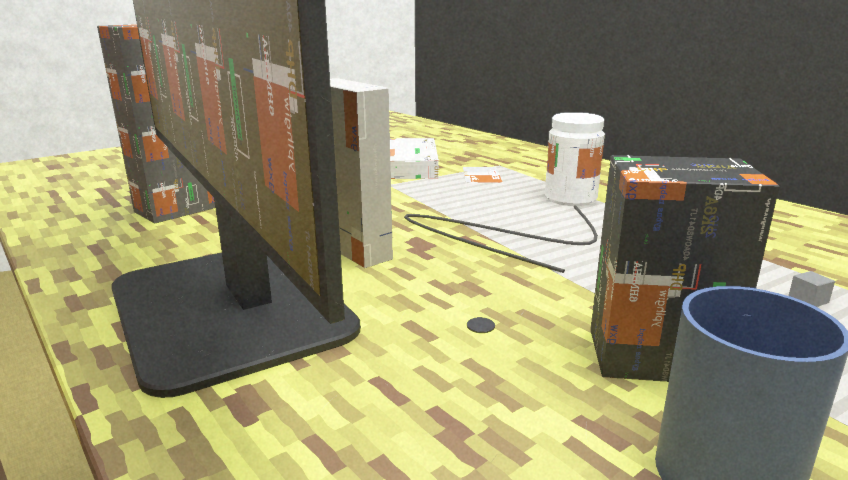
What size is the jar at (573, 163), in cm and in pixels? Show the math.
Physical size: about 11.8 cm
Edges: (570, 205), (578, 113)
Apparent size = sqrt((578 - 570)^2 + (205 - 113)^2) = 92 px
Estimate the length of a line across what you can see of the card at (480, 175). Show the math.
Physical size: about 5.2 cm
Edges: (464, 175), (498, 175)
Apparent size = 498 - 464 = 34 px
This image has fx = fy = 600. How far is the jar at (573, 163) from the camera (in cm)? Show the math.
Distance from the camera = focal length * physical size / apparent size = 600 * 11.8 / 92 = 77.0 cm
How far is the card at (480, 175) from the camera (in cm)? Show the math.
Distance from the camera = focal length * physical size / apparent size = 600 * 5.2 / 34 = 91.8 cm
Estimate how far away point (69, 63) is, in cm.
258.3
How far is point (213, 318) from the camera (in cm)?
49.2
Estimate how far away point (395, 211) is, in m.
0.77
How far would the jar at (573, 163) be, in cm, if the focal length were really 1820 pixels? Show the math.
Distance from the camera = focal length * physical size / apparent size = 1820 * 11.8 / 92 = 233.4 cm
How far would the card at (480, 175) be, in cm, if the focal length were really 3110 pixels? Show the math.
Distance from the camera = focal length * physical size / apparent size = 3110 * 5.2 / 34 = 475.6 cm
